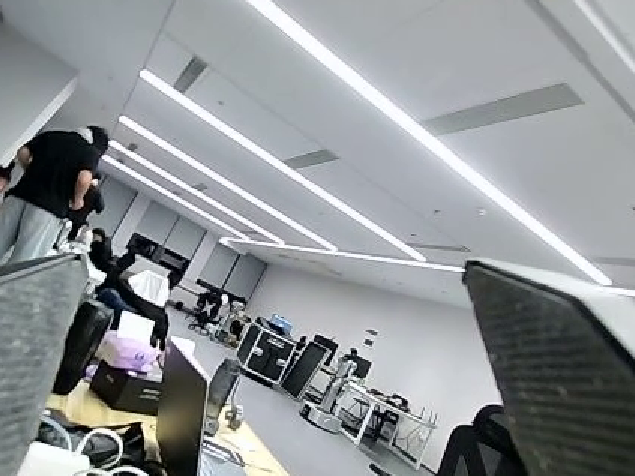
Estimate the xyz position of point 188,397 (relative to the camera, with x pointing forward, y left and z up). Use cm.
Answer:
(84.3, 24.8, -30.5)

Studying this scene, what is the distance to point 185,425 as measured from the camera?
32.44 inches

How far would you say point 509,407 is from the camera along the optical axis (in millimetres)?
77

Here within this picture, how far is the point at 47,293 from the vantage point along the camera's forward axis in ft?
0.242

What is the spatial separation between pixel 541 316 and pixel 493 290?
1.4cm

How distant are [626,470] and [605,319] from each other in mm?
18

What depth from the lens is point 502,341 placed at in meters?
0.081

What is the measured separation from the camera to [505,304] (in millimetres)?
80

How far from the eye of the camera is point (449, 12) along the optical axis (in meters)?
2.311

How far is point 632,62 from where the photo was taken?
2146 millimetres

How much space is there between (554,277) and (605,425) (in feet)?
0.077

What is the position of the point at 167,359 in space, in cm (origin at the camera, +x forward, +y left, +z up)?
(100.1, 34.3, -27.7)

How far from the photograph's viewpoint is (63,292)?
8.0 centimetres

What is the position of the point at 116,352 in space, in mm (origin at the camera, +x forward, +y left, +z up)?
(1095, 507, -287)

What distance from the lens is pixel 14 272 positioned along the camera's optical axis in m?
0.066

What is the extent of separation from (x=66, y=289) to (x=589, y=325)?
0.084m

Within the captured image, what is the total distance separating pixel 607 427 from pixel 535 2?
7.998ft
